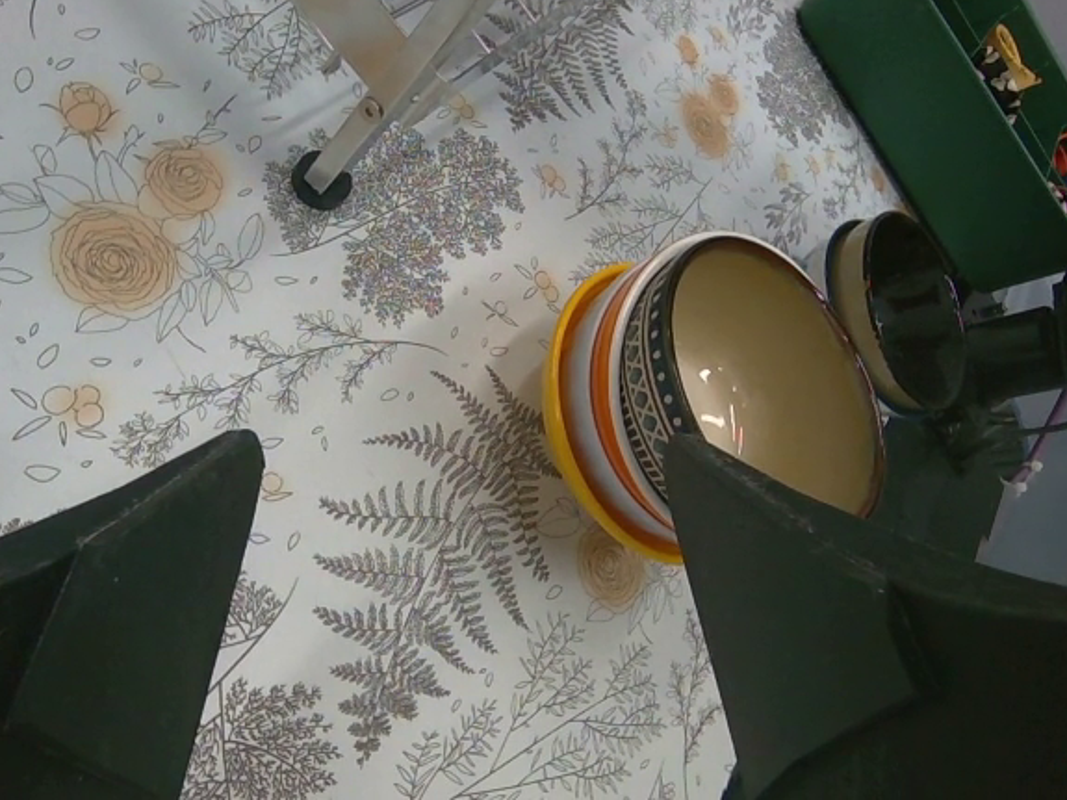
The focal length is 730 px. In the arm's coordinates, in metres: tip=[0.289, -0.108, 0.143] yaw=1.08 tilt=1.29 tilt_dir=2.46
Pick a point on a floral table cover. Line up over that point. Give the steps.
Floral table cover: at (117, 290)
Spot straight below the gripper: (267, 521)
Gap right in the picture ≈ -0.059 m
Gap up in the picture ≈ 0.070 m
Picture right, in the arm's axes = (cos(yaw), sin(yaw)) = (cos(1.08), sin(1.08)) = (0.471, 0.882)
Picture up, in the arm's axes = (-sin(yaw), cos(yaw)) = (-0.882, 0.471)
Move = gap right · picture right + gap up · picture up = -0.059 · (0.471, 0.882) + 0.070 · (-0.882, 0.471) = (-0.090, -0.019) m
Target = tip + move = (0.289, -0.108) + (-0.090, -0.019) = (0.199, -0.127) m
Distance to move = √((-0.090)² + (-0.019)²) = 0.092 m
Lined up before moving (within 0.02 m)? 0.092 ≥ 0.02, so no
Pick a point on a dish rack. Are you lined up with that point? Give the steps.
Dish rack: at (418, 49)
Spot straight below the gripper: (267, 521)
Gap right in the picture ≈ 0.001 m
Gap up in the picture ≈ 0.128 m
Picture right, in the arm's axes = (cos(yaw), sin(yaw)) = (cos(1.08), sin(1.08)) = (0.471, 0.882)
Picture up, in the arm's axes = (-sin(yaw), cos(yaw)) = (-0.882, 0.471)
Move = gap right · picture right + gap up · picture up = 0.001 · (0.471, 0.882) + 0.128 · (-0.882, 0.471) = (-0.112, 0.061) m
Target = tip + move = (0.289, -0.108) + (-0.112, 0.061) = (0.177, -0.047) m
Distance to move = √((-0.112)² + 0.061²) = 0.128 m
Lined up (within 0.02 m)? 0.128 ≥ 0.02, so no
